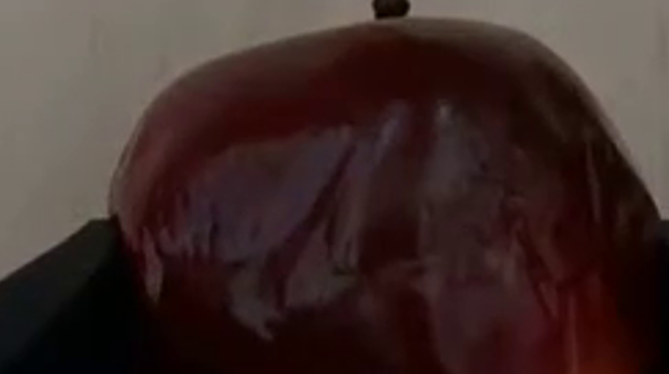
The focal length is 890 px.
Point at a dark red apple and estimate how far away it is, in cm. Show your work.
Pixel: (392, 303)
Endpoints: (139, 295), (653, 295)
Size in the image = 653 - 139 = 514 px
Physical size ~ 5.3 cm
Distance = focal length * physical size / size in the image = 890 * 5.3 / 514 = 9.2 cm
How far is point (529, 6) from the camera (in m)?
0.183
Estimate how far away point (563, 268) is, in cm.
8.6
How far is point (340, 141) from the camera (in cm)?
9.0
